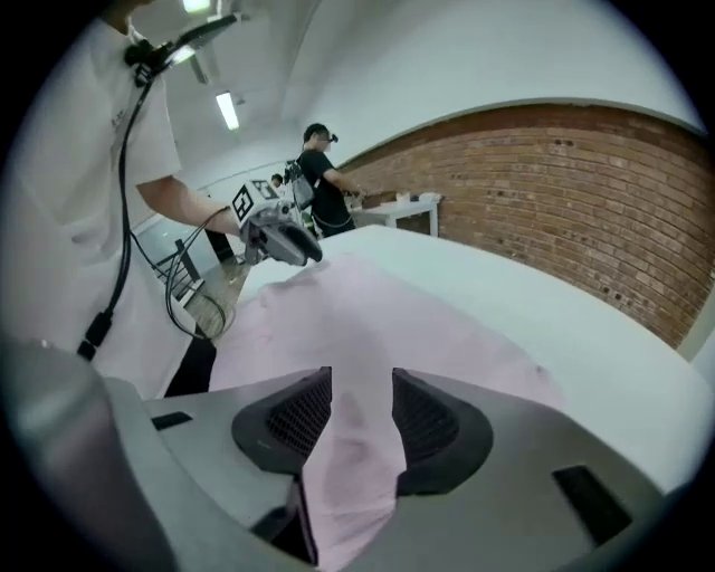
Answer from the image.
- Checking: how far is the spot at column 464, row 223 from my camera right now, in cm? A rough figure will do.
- about 125 cm
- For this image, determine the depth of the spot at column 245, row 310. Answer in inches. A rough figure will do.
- about 13 in
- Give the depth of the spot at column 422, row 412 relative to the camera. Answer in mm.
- about 67 mm
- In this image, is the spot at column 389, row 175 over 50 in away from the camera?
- yes
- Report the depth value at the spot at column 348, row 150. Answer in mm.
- about 1972 mm
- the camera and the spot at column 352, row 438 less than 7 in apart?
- yes
